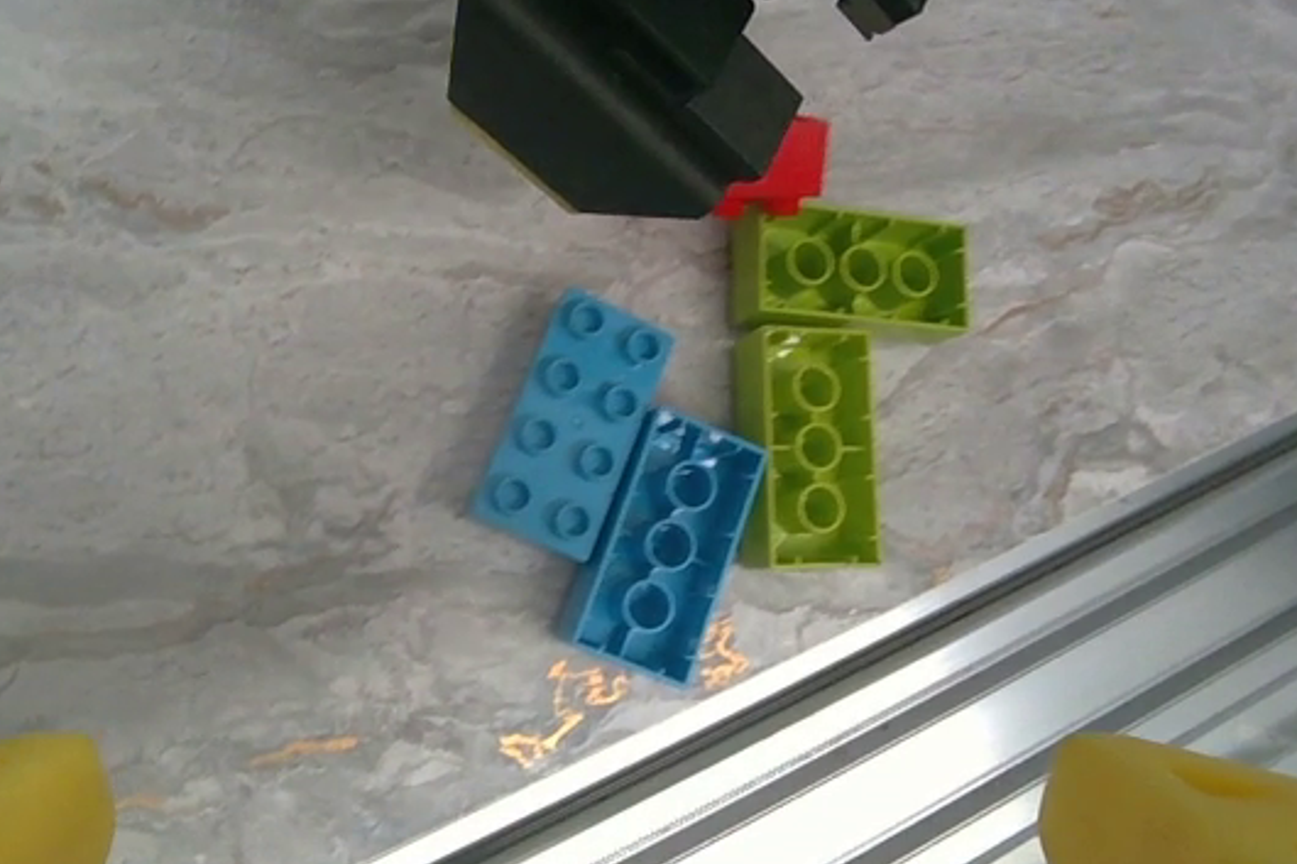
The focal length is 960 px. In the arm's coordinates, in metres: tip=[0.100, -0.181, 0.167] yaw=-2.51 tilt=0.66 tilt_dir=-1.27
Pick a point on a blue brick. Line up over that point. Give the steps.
Blue brick: pixel (642, 598)
Where the gripper would land: (420, 671)
Offset right in the image ≈ 0.054 m
Offset up in the image ≈ 0.019 m
Image right, in the arm's axes = (cos(yaw), sin(yaw)) = (cos(-2.51), sin(-2.51)) = (-0.807, -0.590)
Image up, in the arm's axes = (-sin(yaw), cos(yaw)) = (0.590, -0.807)
Move = offset right · image right + offset up · image up = 0.054 · (-0.807, -0.590) + 0.019 · (0.590, -0.807) = (-0.032, -0.047) m
Target = tip + move = (0.100, -0.181) + (-0.032, -0.047) = (0.068, -0.228) m
Distance to move = √((-0.032)² + (-0.047)²) = 0.057 m
Lined up already (within 0.02 m)? 0.057 ≥ 0.02, so no
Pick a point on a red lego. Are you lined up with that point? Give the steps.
Red lego: pixel (796, 179)
Where the gripper would land: (420, 671)
Offset right in the image ≈ 0.088 m
Offset up in the image ≈ 0.124 m
Image right, in the arm's axes = (cos(yaw), sin(yaw)) = (cos(-2.51), sin(-2.51)) = (-0.807, -0.590)
Image up, in the arm's axes = (-sin(yaw), cos(yaw)) = (0.590, -0.807)
Move = offset right · image right + offset up · image up = 0.088 · (-0.807, -0.590) + 0.124 · (0.590, -0.807) = (0.002, -0.152) m
Target = tip + move = (0.100, -0.181) + (0.002, -0.152) = (0.102, -0.333) m
Distance to move = √(0.002² + (-0.152)²) = 0.152 m
Lined up (within 0.02 m)? 0.152 ≥ 0.02, so no
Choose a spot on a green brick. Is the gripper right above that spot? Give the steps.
Green brick: pixel (801, 378)
Where the gripper would land: (420, 671)
Offset right in the image ≈ 0.099 m
Offset up in the image ≈ 0.078 m
Image right, in the arm's axes = (cos(yaw), sin(yaw)) = (cos(-2.51), sin(-2.51)) = (-0.807, -0.590)
Image up, in the arm's axes = (-sin(yaw), cos(yaw)) = (0.590, -0.807)
Move = offset right · image right + offset up · image up = 0.099 · (-0.807, -0.590) + 0.078 · (0.590, -0.807) = (-0.034, -0.121) m
Target = tip + move = (0.100, -0.181) + (-0.034, -0.121) = (0.066, -0.302) m
Distance to move = √((-0.034)² + (-0.121)²) = 0.126 m
Lined up (within 0.02 m)? 0.126 ≥ 0.02, so no
